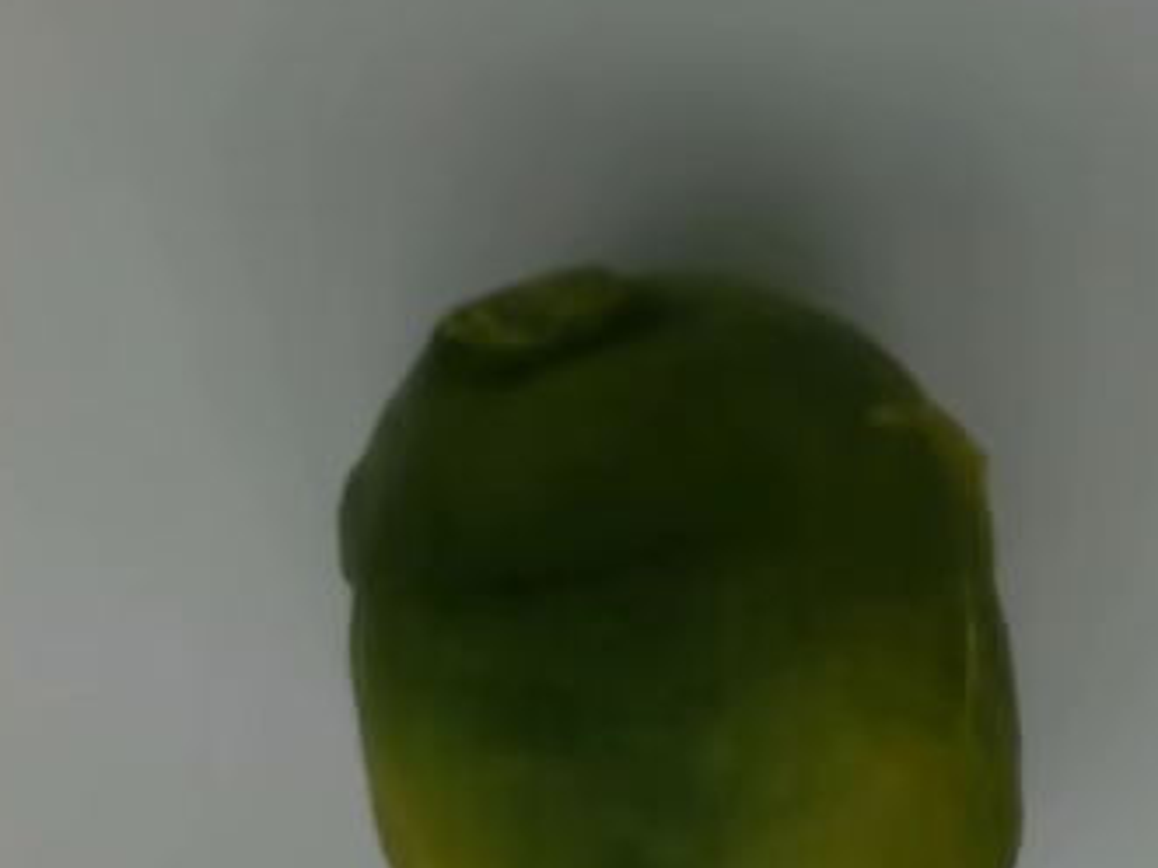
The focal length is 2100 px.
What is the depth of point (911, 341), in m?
0.23
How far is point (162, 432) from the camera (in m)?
0.23
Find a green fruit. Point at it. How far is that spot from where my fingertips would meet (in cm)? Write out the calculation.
Where the fingertips would meet: pixel (708, 843), depth ≈ 12.0 cm
Green fruit: pixel (680, 656), depth ≈ 17.4 cm
Forward = object depth - fingertip depth = 17.4 - 12.0 = 5.4 cm
Right of the fingertips ≈ 0.0 cm
Down from the fingertips ≈ -0.1 cm
Straight-line distance = sqrt(forward^2 + right^2 + down^2) = sqrt(5.4^2 + 0.0^2 + (-0.1)^2) = 5.4 cm
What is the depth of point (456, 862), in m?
0.18
